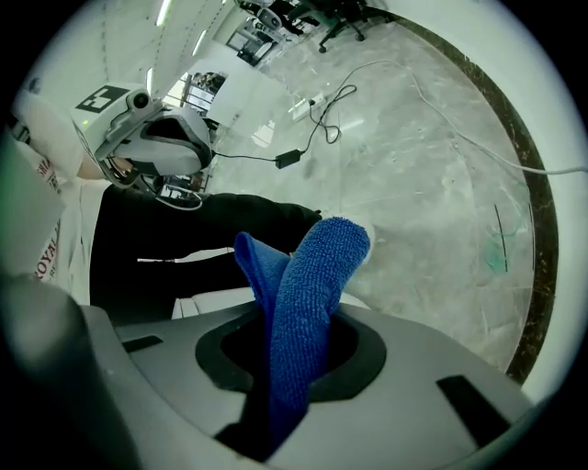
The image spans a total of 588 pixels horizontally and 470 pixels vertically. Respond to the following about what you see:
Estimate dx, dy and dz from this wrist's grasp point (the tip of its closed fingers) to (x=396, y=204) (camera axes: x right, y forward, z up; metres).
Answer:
(0.307, 0.245, 0.138)

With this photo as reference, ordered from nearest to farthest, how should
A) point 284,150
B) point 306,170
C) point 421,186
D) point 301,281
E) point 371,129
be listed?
1. point 301,281
2. point 421,186
3. point 371,129
4. point 306,170
5. point 284,150

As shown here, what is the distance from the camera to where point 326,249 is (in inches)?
3.00

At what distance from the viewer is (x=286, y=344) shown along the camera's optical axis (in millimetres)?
54

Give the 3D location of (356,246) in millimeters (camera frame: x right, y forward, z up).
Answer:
(39, 81, -8)

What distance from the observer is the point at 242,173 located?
1225 mm

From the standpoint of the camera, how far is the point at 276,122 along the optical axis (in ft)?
3.046

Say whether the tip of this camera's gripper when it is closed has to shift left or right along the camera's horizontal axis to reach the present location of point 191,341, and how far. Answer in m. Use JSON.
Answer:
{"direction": "left", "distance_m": 0.035}

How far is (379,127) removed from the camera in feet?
1.283

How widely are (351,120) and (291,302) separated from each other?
70.9 cm

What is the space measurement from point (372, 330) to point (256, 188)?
1.019 m

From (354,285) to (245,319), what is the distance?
425 mm

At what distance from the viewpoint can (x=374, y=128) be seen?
40.6 cm

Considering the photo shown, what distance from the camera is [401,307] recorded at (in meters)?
0.301

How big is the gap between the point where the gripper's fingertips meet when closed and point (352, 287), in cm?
38.3

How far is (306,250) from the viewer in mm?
78

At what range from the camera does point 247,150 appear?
3.969 ft

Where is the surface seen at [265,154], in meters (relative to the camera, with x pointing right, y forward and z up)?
(-0.221, 0.948, 0.588)

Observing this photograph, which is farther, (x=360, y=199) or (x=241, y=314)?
(x=360, y=199)

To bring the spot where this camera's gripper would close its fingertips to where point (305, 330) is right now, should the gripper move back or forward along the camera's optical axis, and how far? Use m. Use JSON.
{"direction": "back", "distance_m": 0.051}

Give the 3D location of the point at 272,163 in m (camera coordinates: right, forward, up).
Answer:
(-0.147, 0.860, 0.461)

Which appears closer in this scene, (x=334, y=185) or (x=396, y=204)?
(x=396, y=204)

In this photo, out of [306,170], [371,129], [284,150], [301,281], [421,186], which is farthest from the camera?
[284,150]

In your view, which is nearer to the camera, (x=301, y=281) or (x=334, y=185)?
(x=301, y=281)

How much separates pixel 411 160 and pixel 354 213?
0.830 ft

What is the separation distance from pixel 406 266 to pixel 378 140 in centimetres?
43.0

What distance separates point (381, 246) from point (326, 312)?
0.390 metres
